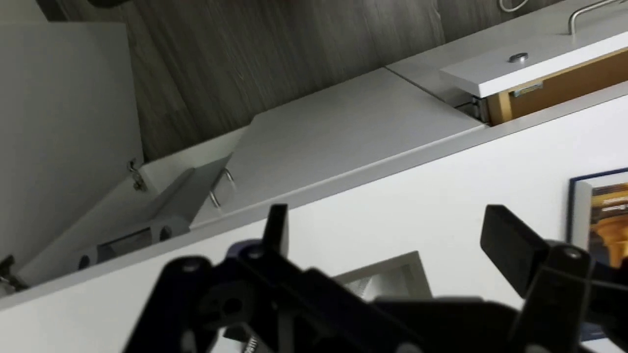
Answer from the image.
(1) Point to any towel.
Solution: I can't find the towel in this picture.
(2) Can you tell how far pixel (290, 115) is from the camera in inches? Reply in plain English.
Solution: The depth of pixel (290, 115) is 40.0 inches.
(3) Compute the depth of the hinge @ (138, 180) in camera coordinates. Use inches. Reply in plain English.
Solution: The z-distance from the camera to the hinge @ (138, 180) is 49.2 inches.
